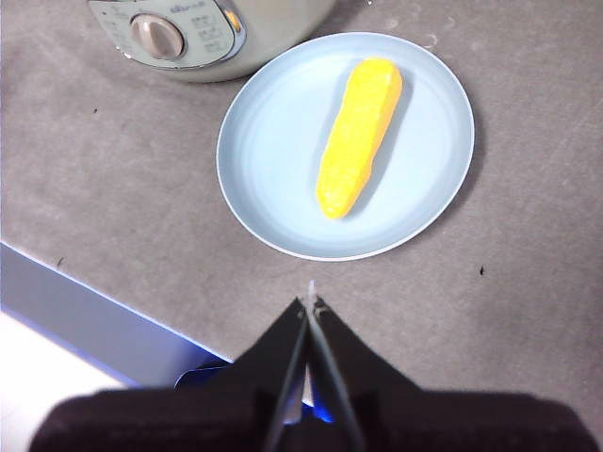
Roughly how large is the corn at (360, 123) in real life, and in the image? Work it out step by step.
Physical size ≈ 13.1 cm
Opposite edges: (327, 218), (384, 58)
Apparent size = sqrt((384 - 327)^2 + (218 - 58)^2) = 170 px
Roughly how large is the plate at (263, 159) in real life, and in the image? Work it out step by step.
Physical size ≈ 19.9 cm
Opposite edges: (237, 218), (454, 74)
Apparent size = sqrt((454 - 237)^2 + (218 - 74)^2) = 260 px
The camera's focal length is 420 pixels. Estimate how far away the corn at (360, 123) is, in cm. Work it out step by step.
Distance = focal length * physical size / apparent size = 420 * 13.1 / 170 = 32.4 cm
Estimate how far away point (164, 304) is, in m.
0.34
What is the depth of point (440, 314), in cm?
28.9
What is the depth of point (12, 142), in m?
0.44
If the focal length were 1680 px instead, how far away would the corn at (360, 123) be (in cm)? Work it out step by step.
Distance = focal length * physical size / apparent size = 1680 * 13.1 / 170 = 129.5 cm
